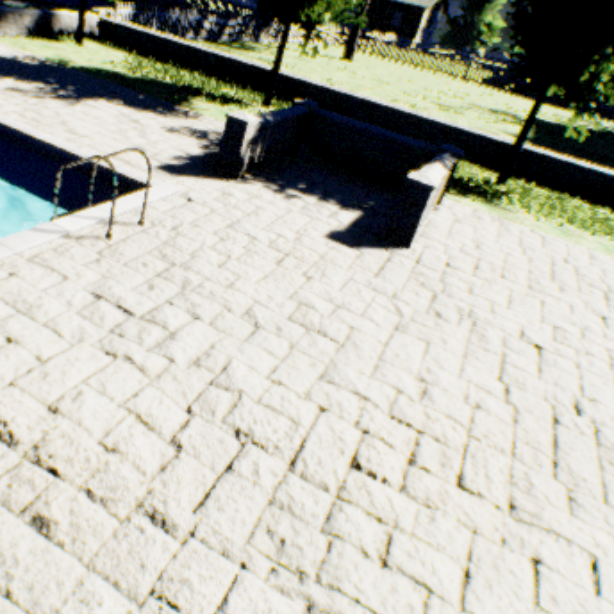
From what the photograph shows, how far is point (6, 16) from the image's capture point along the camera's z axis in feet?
49.3

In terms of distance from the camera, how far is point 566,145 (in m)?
24.6

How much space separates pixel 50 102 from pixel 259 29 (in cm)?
2329

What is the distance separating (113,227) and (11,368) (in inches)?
117

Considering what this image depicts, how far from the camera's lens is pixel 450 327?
726 centimetres

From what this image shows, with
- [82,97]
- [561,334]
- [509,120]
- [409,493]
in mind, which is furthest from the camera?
[509,120]

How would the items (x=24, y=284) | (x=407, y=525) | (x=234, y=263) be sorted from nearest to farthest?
1. (x=407, y=525)
2. (x=24, y=284)
3. (x=234, y=263)

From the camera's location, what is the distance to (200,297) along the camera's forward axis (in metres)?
6.10

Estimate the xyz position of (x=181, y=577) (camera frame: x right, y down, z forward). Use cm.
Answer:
(-76, 156, 340)

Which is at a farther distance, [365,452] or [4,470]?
[365,452]

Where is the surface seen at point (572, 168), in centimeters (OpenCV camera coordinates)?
(672, -369, 1587)

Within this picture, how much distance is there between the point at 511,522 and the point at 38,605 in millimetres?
3394

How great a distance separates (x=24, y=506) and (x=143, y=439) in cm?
97

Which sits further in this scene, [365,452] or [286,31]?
[286,31]

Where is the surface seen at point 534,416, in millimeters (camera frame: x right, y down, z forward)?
(2142, 1026, 6116)

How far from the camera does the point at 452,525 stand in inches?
177

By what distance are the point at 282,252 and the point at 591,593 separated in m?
4.78

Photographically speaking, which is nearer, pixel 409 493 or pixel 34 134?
pixel 409 493

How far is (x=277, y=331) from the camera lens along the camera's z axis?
5994mm

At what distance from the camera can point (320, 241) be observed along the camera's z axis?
27.6 ft

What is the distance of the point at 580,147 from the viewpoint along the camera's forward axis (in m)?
25.2

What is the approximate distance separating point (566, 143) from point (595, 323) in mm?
19074

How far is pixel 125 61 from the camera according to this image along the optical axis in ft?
54.2
